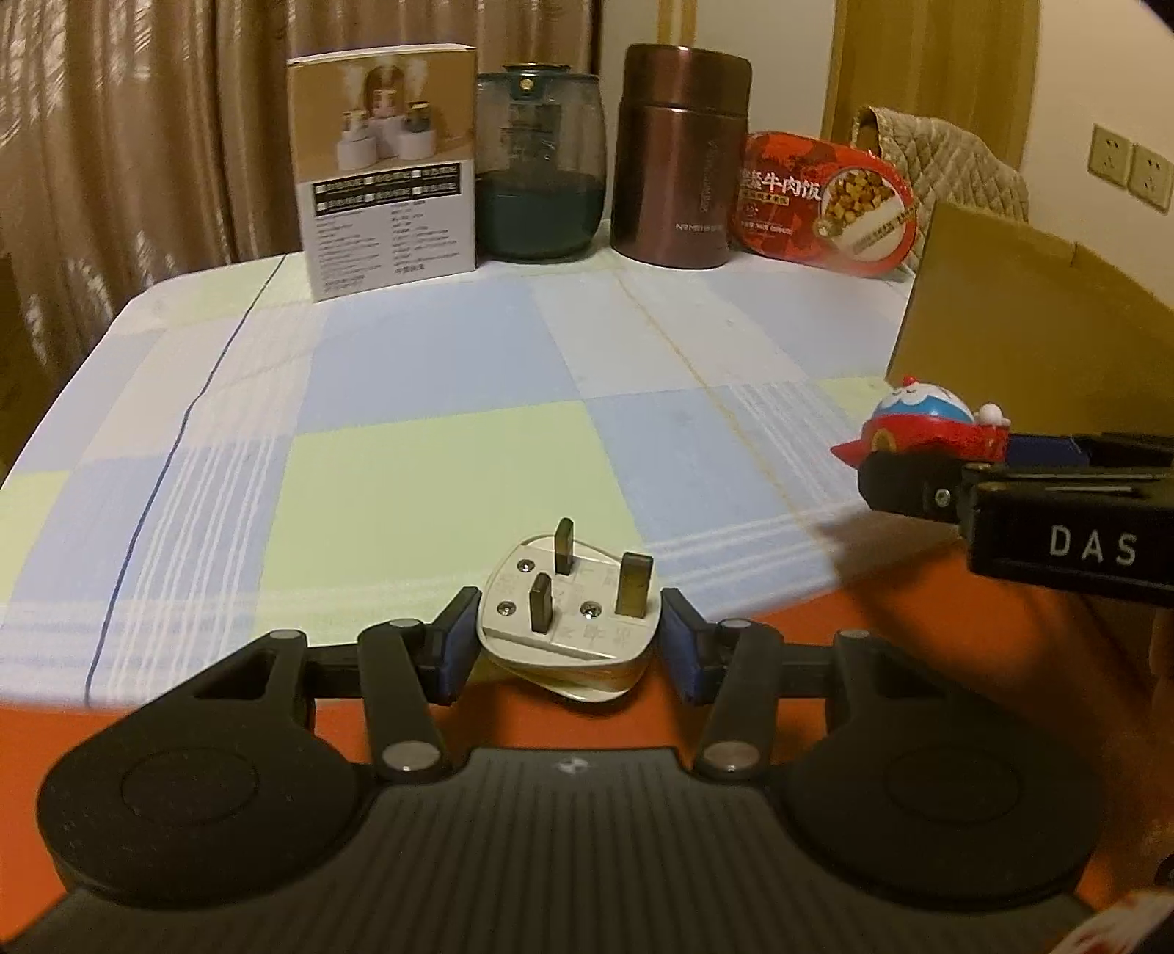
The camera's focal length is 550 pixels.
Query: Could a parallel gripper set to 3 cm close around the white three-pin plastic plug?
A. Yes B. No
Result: B
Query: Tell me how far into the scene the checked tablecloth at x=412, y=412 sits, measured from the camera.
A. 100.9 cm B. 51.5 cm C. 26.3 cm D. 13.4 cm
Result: C
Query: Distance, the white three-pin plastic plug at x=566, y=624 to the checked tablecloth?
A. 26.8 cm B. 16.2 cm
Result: B
